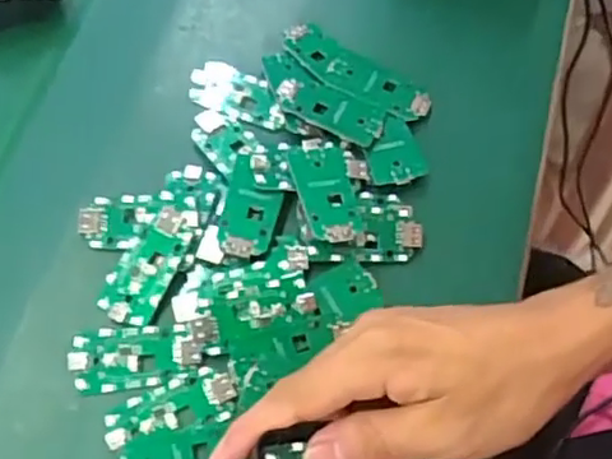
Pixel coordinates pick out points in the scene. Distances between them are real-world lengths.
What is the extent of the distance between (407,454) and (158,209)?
19.4cm

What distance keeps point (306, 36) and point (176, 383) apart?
230mm

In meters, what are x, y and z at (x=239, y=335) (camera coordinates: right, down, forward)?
(-0.034, 0.054, 0.386)

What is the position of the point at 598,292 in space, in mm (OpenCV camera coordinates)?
(128, 28, 330)

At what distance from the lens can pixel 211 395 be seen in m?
0.379

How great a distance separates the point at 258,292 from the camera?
1.294ft

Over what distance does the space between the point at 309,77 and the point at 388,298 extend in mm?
145

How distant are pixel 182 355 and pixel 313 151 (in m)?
0.135

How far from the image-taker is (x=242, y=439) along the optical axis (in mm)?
303

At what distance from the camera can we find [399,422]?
0.300m

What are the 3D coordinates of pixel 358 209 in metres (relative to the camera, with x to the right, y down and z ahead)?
(0.029, -0.011, 0.417)

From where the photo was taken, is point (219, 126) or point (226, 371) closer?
point (226, 371)

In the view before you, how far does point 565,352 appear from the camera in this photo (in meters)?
0.305

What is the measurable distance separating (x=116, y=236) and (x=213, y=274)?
0.059 meters

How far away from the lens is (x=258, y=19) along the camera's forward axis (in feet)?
1.605

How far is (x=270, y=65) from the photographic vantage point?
1.519 ft

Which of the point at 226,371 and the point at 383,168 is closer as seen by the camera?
the point at 226,371

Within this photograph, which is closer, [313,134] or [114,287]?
[114,287]

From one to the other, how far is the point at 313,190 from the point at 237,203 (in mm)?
42

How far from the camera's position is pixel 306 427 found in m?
0.305

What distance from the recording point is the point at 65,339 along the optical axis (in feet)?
1.276
